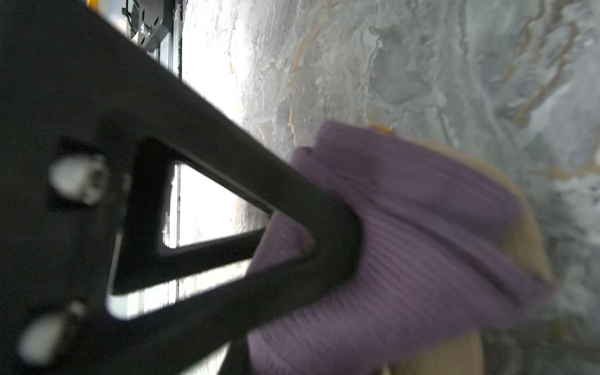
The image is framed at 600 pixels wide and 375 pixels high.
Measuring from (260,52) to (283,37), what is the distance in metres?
0.02

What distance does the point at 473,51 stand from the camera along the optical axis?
0.08 m

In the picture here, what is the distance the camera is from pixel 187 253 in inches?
3.54

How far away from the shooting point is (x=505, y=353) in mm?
68

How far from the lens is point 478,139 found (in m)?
0.08

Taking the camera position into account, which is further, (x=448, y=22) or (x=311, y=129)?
(x=311, y=129)

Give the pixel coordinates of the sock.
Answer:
[410, 211]

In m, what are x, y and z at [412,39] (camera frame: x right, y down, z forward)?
(0.041, -0.052, 0.090)

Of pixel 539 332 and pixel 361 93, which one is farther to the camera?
pixel 361 93

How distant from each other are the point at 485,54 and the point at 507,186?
0.04 meters

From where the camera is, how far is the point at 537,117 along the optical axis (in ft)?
0.23

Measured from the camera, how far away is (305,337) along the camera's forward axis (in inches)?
2.39

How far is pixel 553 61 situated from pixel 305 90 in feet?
0.27

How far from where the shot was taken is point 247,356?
2.43 inches

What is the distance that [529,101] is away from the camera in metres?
0.07

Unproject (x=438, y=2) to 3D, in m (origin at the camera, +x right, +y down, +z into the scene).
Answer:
(0.048, -0.061, 0.086)

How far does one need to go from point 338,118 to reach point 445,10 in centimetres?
4.8

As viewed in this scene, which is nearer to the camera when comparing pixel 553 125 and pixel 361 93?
pixel 553 125
